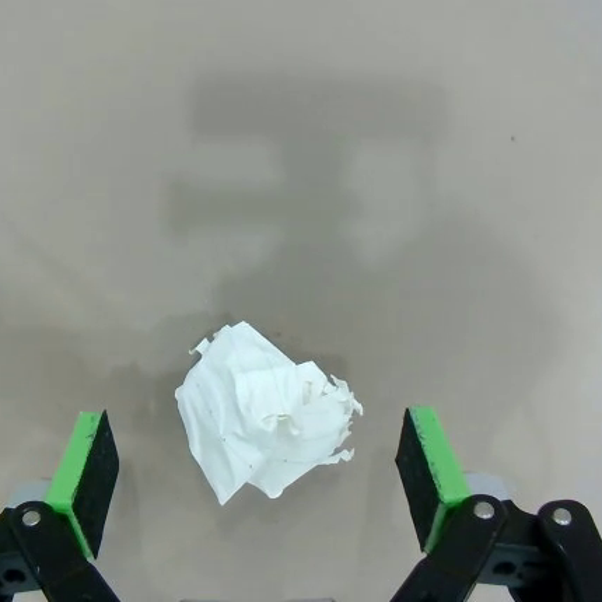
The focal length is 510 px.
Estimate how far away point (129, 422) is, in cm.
16.9
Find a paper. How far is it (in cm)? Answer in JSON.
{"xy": [266, 419], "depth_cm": 13.3}
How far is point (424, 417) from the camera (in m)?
0.12
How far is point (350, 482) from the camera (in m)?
0.17
